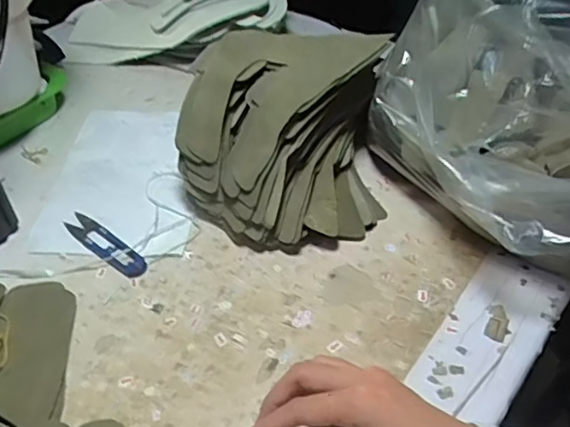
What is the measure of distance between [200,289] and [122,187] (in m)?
0.158

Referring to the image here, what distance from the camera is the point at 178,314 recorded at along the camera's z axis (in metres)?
0.454

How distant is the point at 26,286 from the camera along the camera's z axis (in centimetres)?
46.5

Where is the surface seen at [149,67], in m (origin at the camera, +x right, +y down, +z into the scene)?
(-0.168, -0.180, 0.711)

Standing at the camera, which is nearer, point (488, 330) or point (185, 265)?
point (488, 330)

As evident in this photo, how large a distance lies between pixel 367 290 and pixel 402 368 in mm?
71

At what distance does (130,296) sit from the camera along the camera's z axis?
0.468 meters

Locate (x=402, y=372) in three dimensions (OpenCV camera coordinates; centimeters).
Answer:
(8.3, 11.3, 41.0)

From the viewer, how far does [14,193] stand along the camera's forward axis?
56.5cm

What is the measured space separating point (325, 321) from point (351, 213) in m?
0.105

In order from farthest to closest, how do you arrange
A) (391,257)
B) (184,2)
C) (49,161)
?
(184,2) > (49,161) > (391,257)

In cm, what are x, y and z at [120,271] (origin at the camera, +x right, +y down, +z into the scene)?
(-14.0, 5.0, 48.6)

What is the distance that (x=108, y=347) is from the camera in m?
0.435

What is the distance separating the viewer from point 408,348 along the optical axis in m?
0.421

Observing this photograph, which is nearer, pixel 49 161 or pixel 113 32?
pixel 49 161

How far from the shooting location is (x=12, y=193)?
56.6 centimetres

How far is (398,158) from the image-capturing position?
0.498m

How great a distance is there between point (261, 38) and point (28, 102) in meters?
0.260

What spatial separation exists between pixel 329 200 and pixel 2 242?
0.297 m

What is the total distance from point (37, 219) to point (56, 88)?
17.6cm

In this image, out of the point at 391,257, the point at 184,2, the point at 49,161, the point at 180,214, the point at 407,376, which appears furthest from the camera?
the point at 184,2

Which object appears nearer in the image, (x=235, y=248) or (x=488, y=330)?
(x=488, y=330)

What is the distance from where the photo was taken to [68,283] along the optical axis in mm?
482
